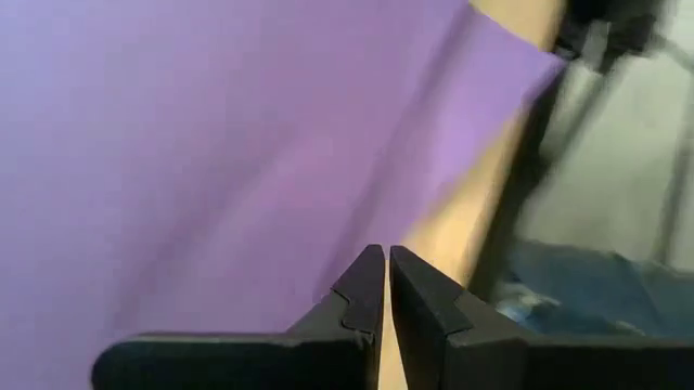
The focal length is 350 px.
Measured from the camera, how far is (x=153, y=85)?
118 mm

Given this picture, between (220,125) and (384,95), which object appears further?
(384,95)

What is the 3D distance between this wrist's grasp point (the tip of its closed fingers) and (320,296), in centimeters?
3.6

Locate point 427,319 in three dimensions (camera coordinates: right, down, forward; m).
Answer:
(0.015, 0.023, 0.065)

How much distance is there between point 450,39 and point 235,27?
9.4 centimetres

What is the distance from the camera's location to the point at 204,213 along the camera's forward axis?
12.1cm

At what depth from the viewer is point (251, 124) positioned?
5.03 inches

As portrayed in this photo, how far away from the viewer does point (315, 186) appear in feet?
0.44

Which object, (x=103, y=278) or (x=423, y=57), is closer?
(x=103, y=278)

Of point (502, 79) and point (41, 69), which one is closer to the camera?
point (41, 69)

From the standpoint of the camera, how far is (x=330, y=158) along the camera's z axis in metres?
0.14

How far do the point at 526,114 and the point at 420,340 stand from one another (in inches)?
5.68

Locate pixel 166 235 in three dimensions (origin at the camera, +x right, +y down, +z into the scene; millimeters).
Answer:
(-61, 13, 116)

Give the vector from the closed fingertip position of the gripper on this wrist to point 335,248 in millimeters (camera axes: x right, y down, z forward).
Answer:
(-15, 1, 26)

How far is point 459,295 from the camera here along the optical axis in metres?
0.07

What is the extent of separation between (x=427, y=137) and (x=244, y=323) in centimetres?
10.5

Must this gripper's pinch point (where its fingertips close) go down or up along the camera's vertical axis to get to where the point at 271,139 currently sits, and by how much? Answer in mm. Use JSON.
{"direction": "up", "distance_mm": 41}

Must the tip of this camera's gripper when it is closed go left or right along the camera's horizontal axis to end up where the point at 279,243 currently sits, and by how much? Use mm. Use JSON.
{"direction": "left", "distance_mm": 36}

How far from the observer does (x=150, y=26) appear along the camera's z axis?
0.12m

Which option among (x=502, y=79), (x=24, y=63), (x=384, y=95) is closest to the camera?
(x=24, y=63)

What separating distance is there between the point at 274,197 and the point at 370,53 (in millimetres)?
72

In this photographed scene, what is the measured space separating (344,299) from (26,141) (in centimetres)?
11.0

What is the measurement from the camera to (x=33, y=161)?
0.10 m

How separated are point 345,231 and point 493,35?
0.12 m

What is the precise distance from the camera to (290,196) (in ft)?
0.43

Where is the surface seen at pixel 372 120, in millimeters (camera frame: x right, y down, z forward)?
(9, -32, 145)

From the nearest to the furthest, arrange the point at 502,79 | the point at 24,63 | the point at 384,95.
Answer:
the point at 24,63 < the point at 384,95 < the point at 502,79
